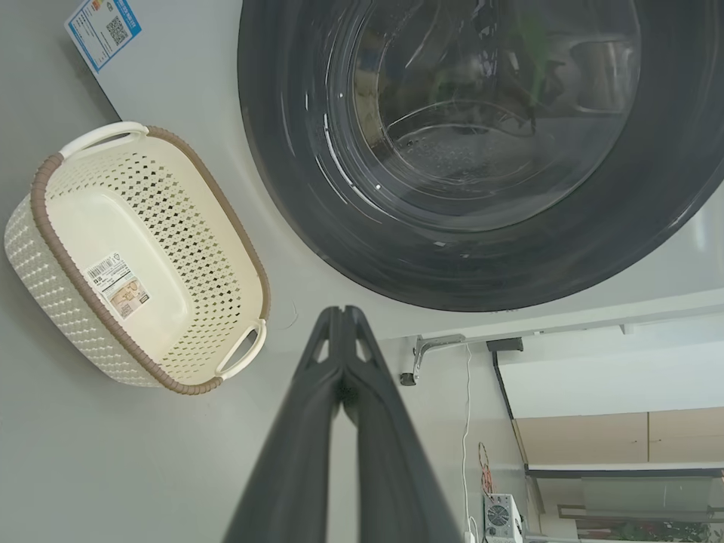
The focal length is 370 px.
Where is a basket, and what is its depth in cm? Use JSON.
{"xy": [130, 251], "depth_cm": 50.9}
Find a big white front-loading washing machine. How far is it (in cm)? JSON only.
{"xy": [492, 161], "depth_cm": 41.9}
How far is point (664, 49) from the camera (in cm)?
30.0
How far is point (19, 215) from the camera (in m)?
0.33
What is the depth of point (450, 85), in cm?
40.0
